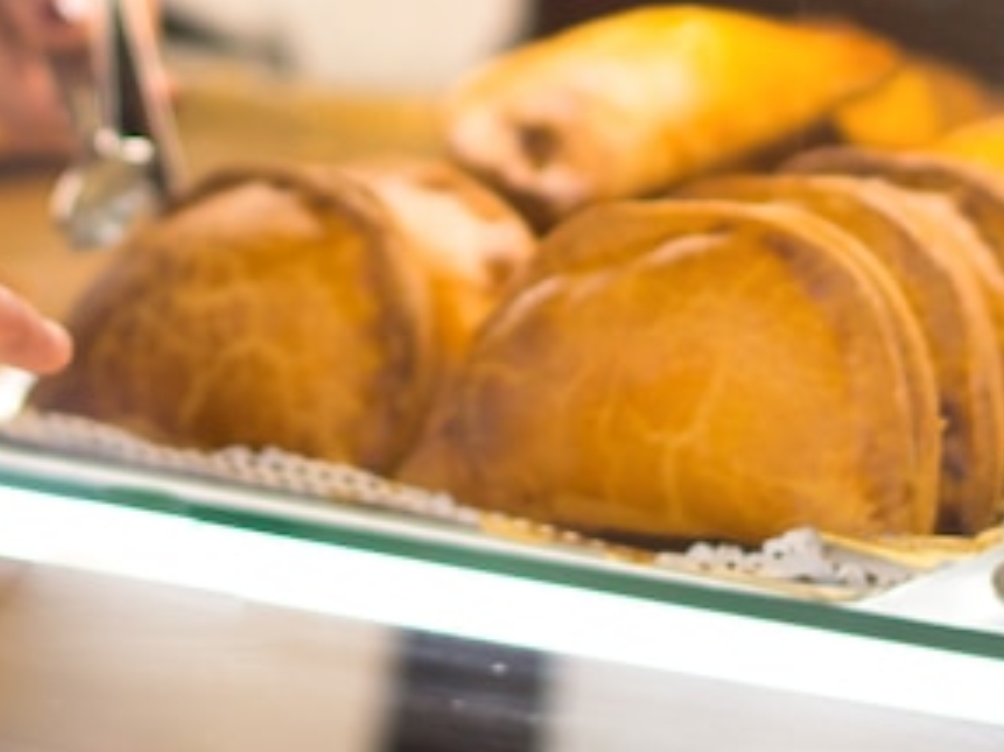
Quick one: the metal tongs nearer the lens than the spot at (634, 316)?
No.
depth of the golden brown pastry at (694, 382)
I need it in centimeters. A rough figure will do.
108 centimeters.
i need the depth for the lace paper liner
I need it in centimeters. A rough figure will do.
112 centimeters.
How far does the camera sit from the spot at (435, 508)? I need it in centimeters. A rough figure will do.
111 centimeters.
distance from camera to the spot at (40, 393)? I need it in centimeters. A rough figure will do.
119 centimeters.
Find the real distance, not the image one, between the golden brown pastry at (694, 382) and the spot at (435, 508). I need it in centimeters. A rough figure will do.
8 centimeters.
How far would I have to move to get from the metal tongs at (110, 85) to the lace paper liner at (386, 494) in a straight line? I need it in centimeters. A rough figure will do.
21 centimeters.
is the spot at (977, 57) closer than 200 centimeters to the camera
Yes.
